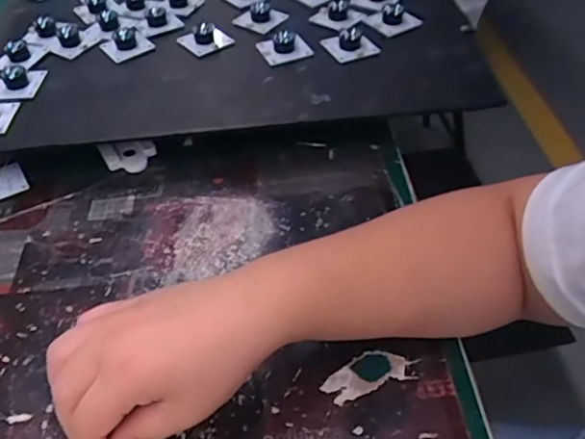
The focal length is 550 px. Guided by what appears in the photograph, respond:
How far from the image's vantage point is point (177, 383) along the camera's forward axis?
0.26m

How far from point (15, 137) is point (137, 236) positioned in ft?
0.45

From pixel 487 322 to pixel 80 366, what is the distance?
0.753 feet

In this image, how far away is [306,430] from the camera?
31.1 centimetres

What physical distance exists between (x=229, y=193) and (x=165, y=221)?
5.7 centimetres

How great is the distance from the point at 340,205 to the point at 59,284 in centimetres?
21.7

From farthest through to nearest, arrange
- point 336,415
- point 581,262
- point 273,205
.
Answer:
1. point 273,205
2. point 336,415
3. point 581,262

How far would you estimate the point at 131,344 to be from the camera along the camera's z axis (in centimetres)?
25.6

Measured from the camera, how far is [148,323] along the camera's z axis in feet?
0.87

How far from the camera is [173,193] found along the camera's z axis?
0.45m

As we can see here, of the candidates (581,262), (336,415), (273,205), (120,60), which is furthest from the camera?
(120,60)

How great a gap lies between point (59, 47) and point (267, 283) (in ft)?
1.31

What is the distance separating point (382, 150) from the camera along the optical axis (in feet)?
1.55

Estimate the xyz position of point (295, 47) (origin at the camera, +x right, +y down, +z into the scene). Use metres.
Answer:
(0.003, -0.165, 0.529)

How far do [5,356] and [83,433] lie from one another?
0.13 meters

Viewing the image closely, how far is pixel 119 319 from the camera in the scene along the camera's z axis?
27.3cm

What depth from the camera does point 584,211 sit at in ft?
0.92

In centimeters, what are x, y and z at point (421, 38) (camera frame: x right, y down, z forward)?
(12.7, -17.7, 53.8)

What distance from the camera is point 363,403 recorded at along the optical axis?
320mm

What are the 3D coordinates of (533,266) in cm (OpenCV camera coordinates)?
(13.5, 2.6, 30.7)

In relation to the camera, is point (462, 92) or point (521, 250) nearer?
point (521, 250)

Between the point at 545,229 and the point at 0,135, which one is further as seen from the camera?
the point at 0,135

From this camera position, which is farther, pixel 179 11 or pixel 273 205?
pixel 179 11
